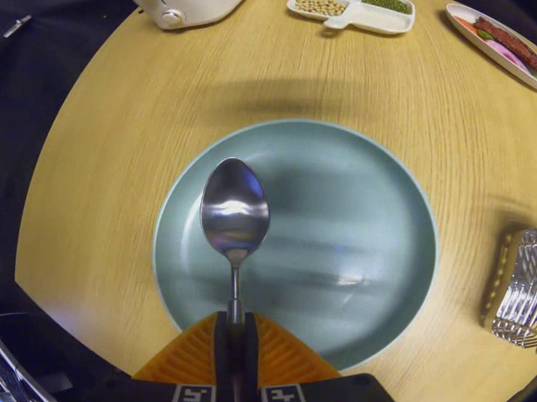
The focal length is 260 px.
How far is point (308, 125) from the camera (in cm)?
17.6
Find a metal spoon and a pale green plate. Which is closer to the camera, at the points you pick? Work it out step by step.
Metal spoon: pixel (235, 206), depth ≈ 13.9 cm
Pale green plate: pixel (337, 275), depth ≈ 16.7 cm
Depths: 13.9 < 16.7
Answer: metal spoon
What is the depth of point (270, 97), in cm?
21.9
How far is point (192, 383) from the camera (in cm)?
7.2
